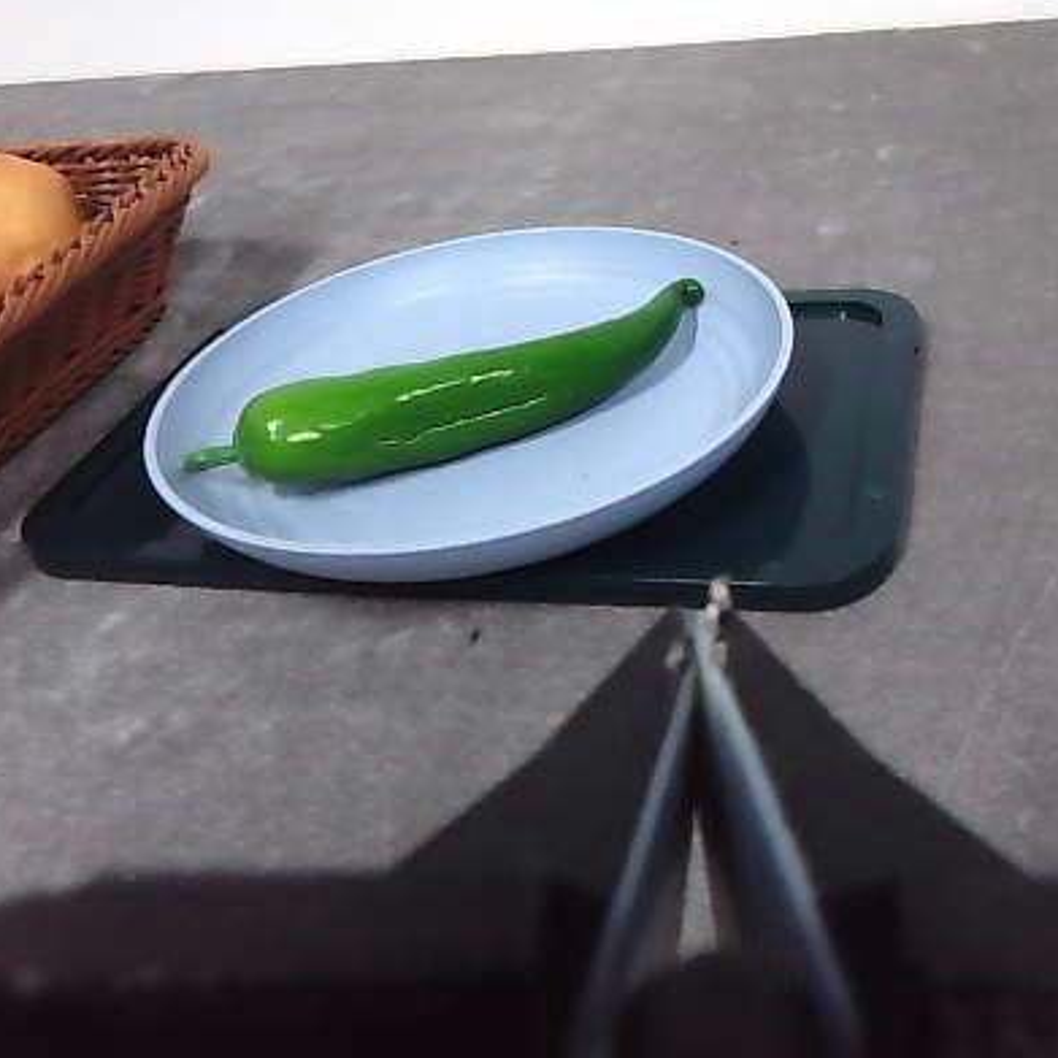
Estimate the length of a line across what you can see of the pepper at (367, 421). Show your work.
Real size: about 15.0 cm
Opposite edges: (189, 469), (663, 344)
Apparent size = sqrt((663 - 189)^2 + (469 - 344)^2) = 490 px
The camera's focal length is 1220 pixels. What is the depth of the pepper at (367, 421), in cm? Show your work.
Depth = focal length * real size / apparent size = 1220 * 15.0 / 490 = 37.3 cm
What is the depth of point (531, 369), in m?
0.38
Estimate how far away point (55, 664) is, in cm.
33.2
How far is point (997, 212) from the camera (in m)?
0.49
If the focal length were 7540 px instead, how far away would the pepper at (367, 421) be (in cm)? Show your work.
Depth = focal length * real size / apparent size = 7540 * 15.0 / 490 = 230.8 cm
